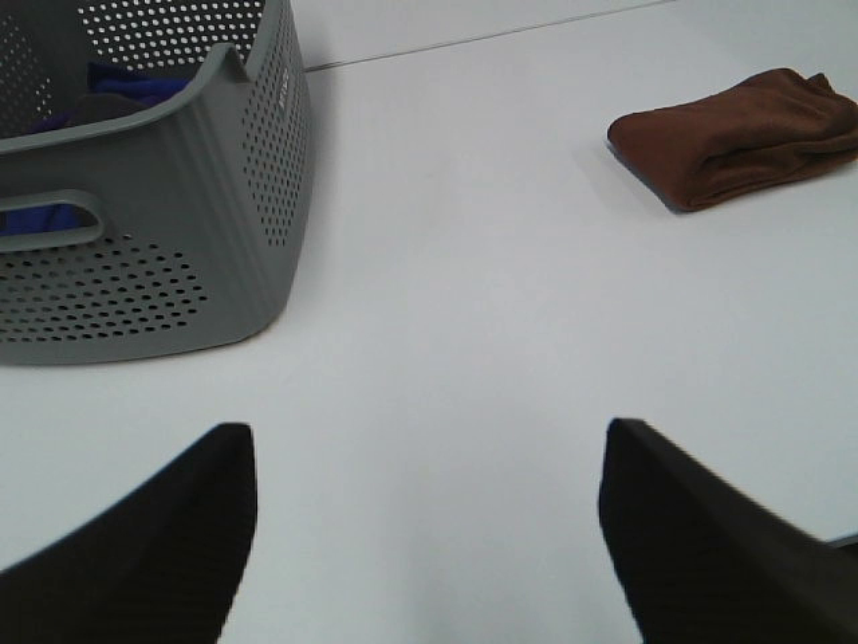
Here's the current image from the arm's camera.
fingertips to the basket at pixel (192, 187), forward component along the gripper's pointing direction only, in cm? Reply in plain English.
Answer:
Looking down the gripper's axis, the fingertips are behind the basket at pixel (192, 187) by 25.4 cm.
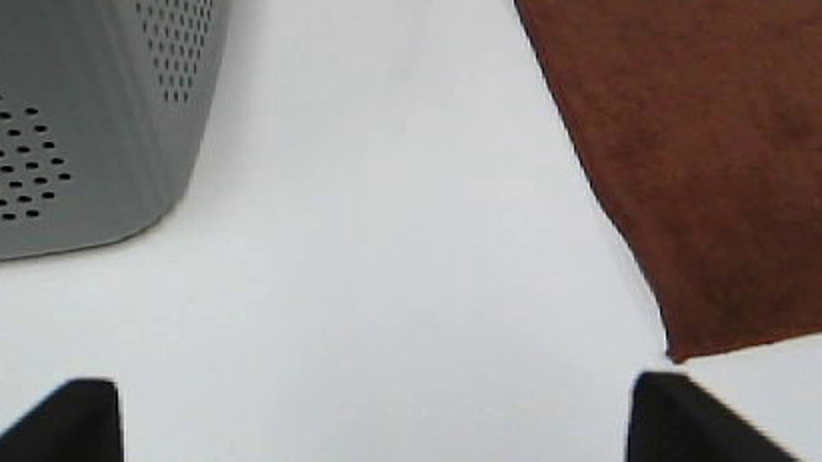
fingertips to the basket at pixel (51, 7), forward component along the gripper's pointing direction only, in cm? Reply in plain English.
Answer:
Looking down the gripper's axis, the fingertips are behind the basket at pixel (51, 7) by 25.5 cm.
